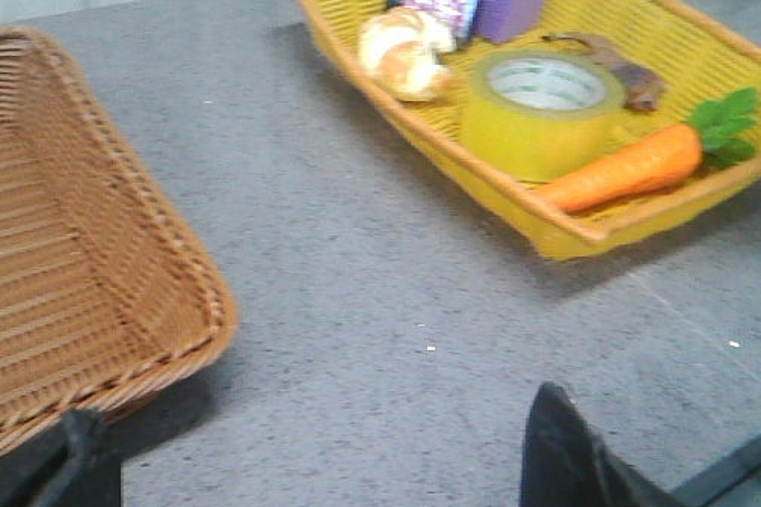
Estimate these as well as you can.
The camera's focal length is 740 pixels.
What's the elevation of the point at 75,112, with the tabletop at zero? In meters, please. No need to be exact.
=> about 0.06 meters
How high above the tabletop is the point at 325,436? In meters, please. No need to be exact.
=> about 0.00 meters
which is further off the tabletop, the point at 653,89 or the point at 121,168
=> the point at 121,168
